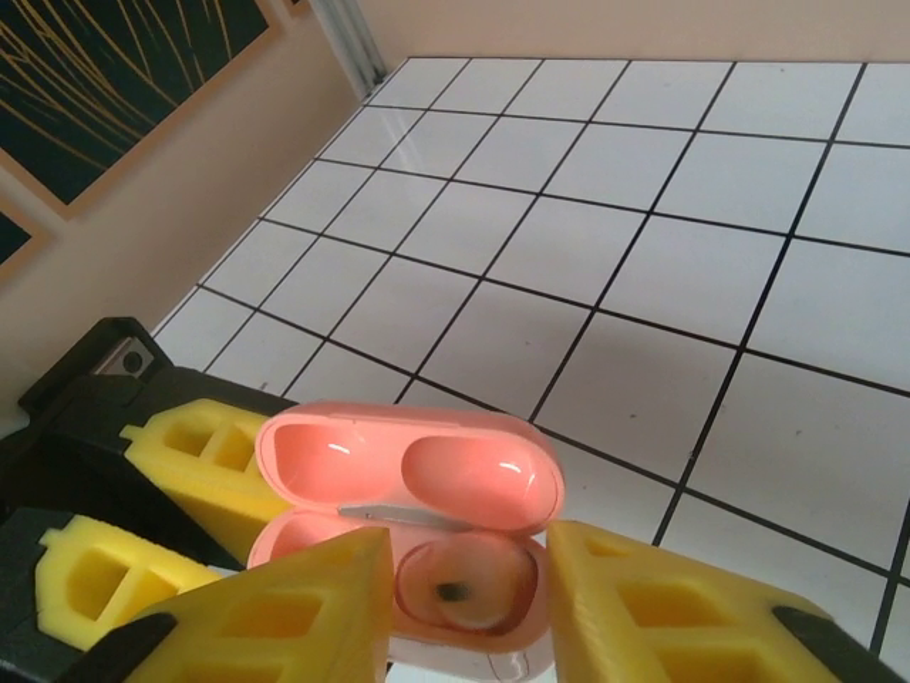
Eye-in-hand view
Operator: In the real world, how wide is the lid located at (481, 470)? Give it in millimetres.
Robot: 19 mm.
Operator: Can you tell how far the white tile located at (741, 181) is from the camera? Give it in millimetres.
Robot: 427 mm.
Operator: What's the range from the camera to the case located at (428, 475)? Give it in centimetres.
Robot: 10.3 cm.
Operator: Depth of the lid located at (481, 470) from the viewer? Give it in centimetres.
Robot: 9.9 cm.
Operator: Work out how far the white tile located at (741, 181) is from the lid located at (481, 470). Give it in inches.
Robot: 16.5 in.
